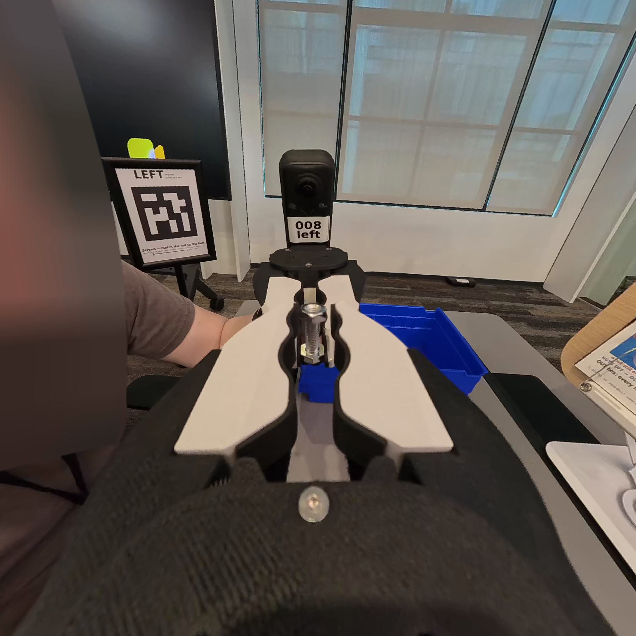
Question: Depth of the surface at [492, 374] from the viewer (cm)? Digits only.
Answer: 56

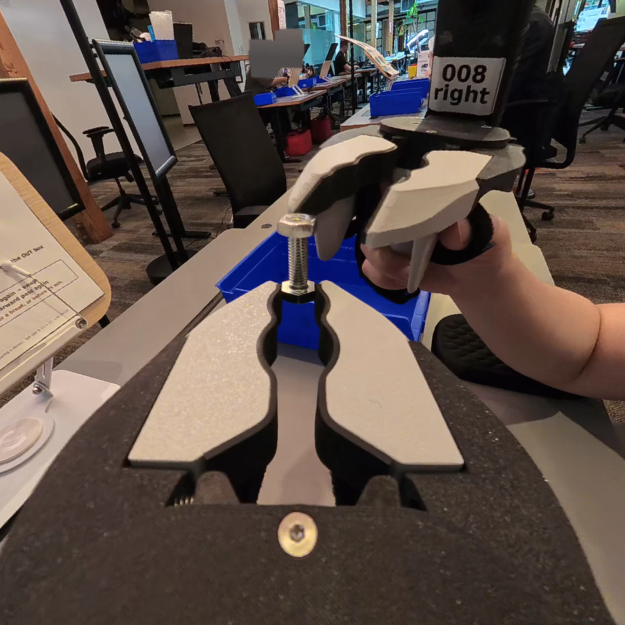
Question: Depth of the black armrest at [472, 350] from the viewer (cm)? Digits only.
Answer: 44

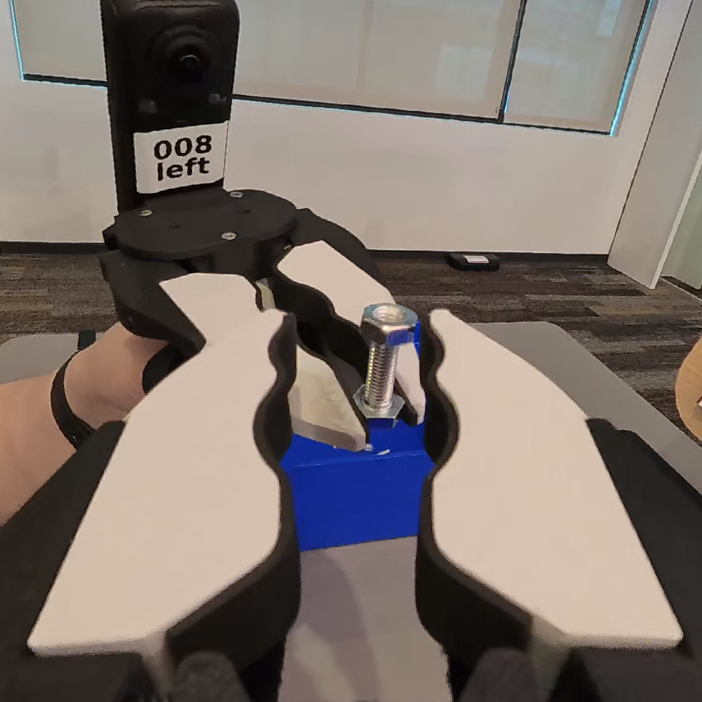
Question: Depth of the bolt at [380, 368] from the viewer (cm)? Digits only.
Answer: 15

